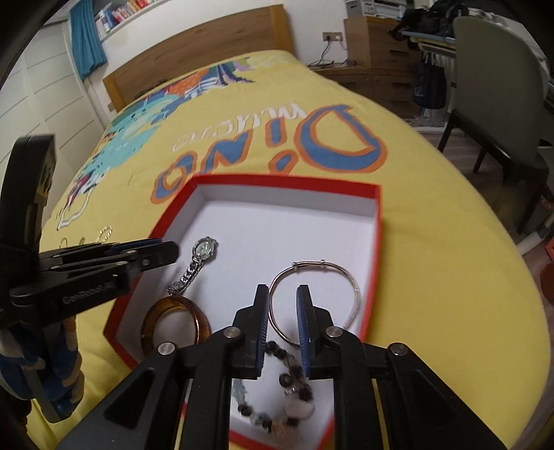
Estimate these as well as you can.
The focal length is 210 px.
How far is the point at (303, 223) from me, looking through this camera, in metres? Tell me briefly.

The range from the camera to the point at (303, 223) is 0.198 m.

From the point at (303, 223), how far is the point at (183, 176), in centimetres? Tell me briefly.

The distance from the point at (303, 223) to the point at (183, 176) is 21.2 cm.

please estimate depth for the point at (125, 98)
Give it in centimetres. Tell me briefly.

Seen from the camera, the point at (125, 98) lies at a depth of 113.4 cm.

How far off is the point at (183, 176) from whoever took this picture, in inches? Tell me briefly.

Seen from the camera, the point at (183, 176) lies at a depth of 11.6 in.

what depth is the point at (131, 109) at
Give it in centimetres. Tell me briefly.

In camera coordinates, the point at (131, 109) has a depth of 98.5 cm.

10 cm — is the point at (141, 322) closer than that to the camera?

no

